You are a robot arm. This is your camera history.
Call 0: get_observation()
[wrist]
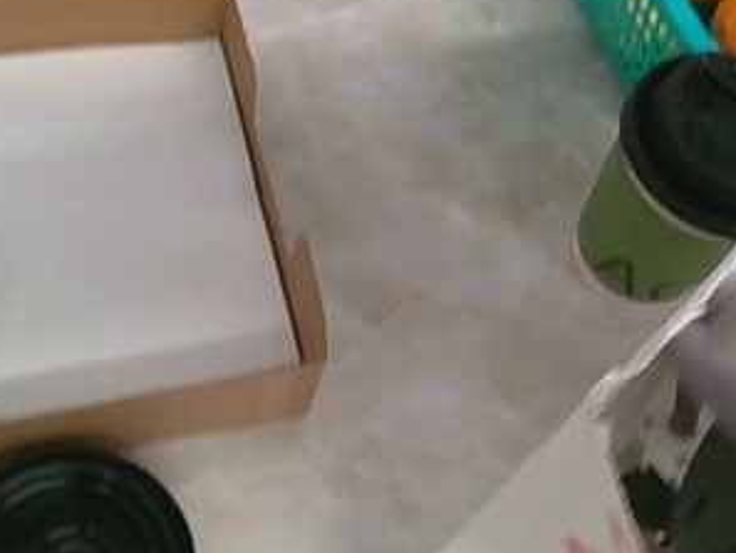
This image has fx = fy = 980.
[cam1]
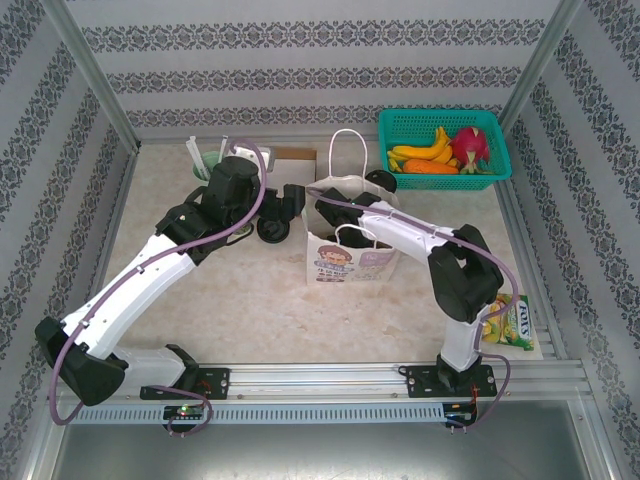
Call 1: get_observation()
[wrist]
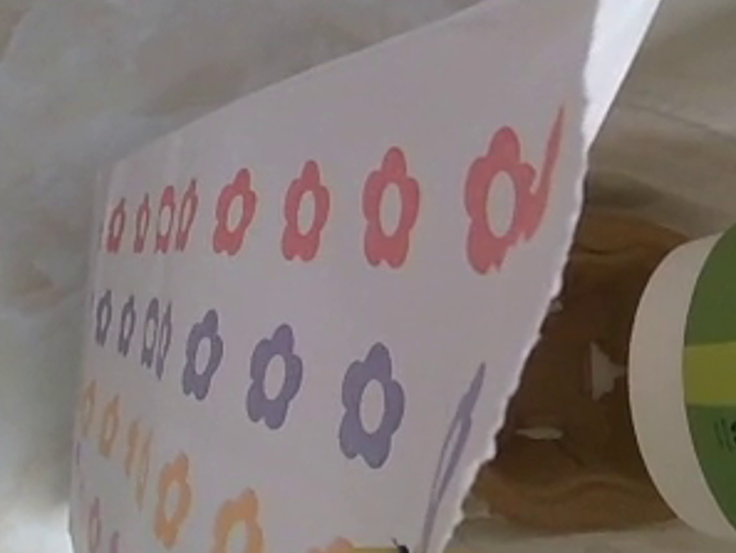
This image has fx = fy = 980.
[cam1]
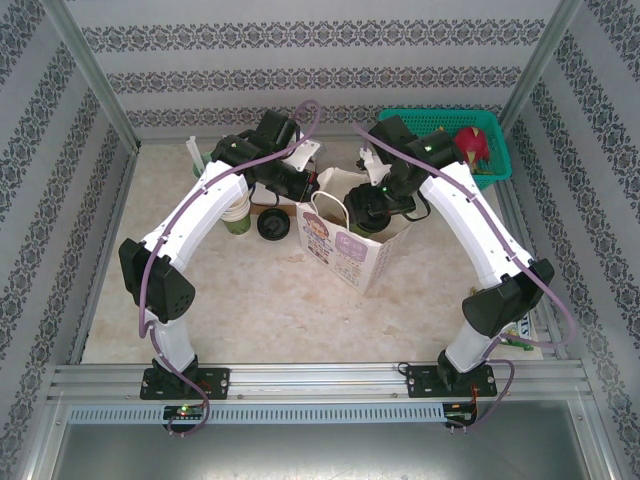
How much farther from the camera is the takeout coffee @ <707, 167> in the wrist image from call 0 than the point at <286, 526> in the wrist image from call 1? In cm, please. 25.5 cm
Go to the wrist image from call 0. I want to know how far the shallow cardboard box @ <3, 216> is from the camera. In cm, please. 43.1 cm
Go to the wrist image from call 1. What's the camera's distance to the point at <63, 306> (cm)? 31.8 cm
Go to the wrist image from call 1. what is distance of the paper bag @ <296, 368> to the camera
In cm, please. 12.7 cm
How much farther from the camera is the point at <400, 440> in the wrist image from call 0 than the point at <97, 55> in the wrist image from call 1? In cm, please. 10.1 cm
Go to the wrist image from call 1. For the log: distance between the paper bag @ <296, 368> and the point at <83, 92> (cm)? 22.8 cm
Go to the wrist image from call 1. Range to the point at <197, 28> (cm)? 33.8 cm
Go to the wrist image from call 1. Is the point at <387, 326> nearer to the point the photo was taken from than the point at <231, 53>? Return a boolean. true
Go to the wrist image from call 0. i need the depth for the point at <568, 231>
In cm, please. 50.0 cm
